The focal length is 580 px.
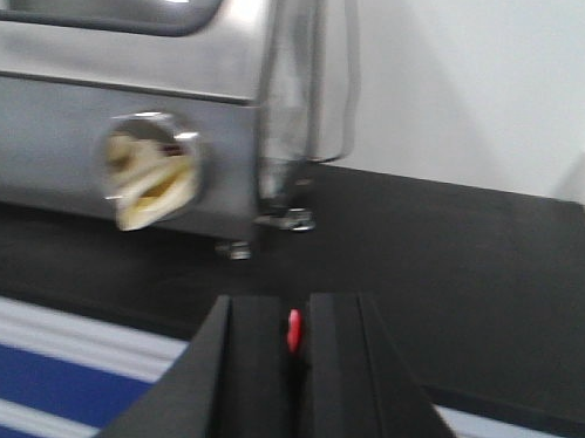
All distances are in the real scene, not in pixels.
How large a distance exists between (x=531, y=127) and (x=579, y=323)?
0.554 metres

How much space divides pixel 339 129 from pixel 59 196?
636mm

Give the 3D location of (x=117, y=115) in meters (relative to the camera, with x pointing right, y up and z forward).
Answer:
(-0.228, 0.136, 0.752)

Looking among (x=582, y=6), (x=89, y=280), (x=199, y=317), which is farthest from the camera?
(x=582, y=6)

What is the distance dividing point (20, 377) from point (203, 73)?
0.471m

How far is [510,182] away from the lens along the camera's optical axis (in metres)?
1.204

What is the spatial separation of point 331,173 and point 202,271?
0.514 meters

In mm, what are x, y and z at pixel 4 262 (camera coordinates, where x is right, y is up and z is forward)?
(-376, -57, 767)

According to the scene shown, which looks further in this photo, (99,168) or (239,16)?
(99,168)

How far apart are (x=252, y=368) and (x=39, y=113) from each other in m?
0.776

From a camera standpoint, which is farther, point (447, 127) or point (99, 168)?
point (447, 127)

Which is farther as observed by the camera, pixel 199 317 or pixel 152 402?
pixel 199 317

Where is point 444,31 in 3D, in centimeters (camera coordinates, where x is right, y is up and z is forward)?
(30.2, 37.3, 113.4)

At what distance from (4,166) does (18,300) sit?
22.7cm

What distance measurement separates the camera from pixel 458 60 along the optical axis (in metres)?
1.146

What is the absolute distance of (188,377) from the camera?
0.097 meters

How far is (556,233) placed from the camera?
0.987 m

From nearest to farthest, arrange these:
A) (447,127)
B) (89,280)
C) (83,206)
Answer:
(89,280)
(83,206)
(447,127)

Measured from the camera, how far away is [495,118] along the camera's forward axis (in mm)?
1168

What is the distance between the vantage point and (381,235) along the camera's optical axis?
930mm

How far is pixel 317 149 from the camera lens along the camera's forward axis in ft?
4.239

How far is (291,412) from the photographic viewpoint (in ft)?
0.307

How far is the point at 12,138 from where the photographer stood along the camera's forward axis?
815mm
